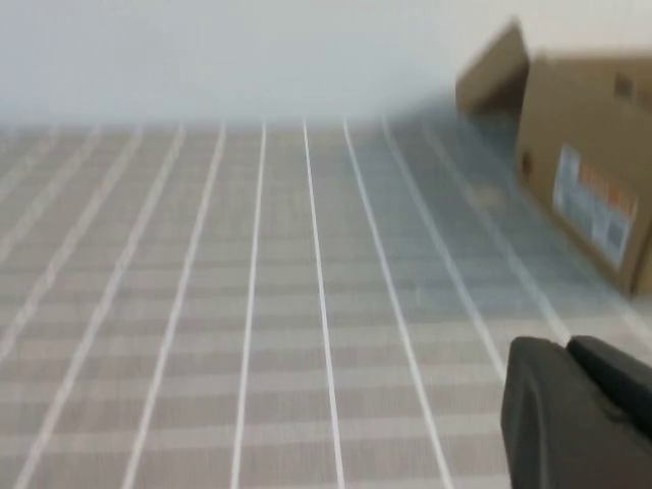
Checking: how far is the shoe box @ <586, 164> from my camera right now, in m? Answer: approximately 0.449 m
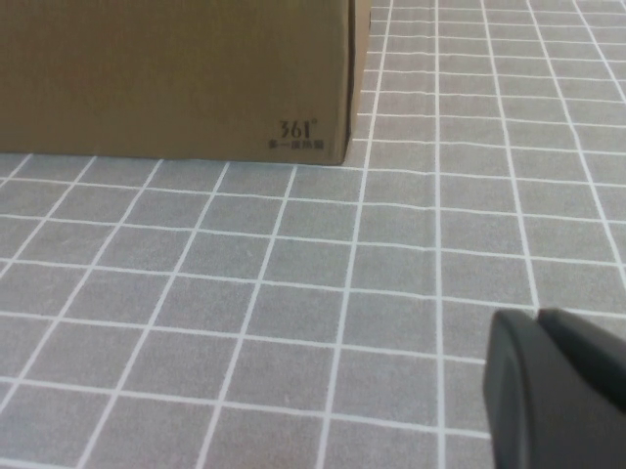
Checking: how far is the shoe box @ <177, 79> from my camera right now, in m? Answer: approximately 0.370 m
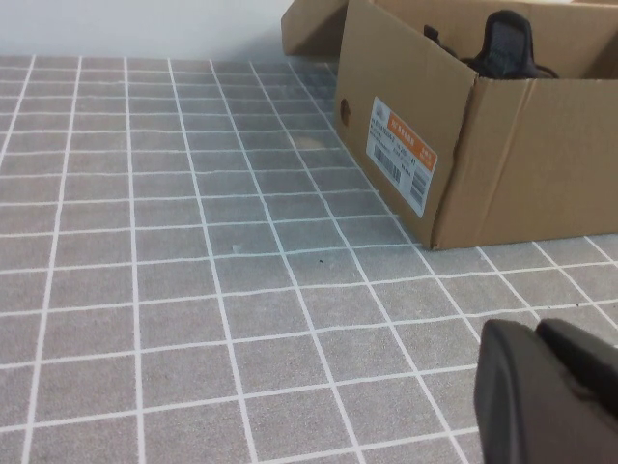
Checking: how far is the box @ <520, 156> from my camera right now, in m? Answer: approximately 0.386 m
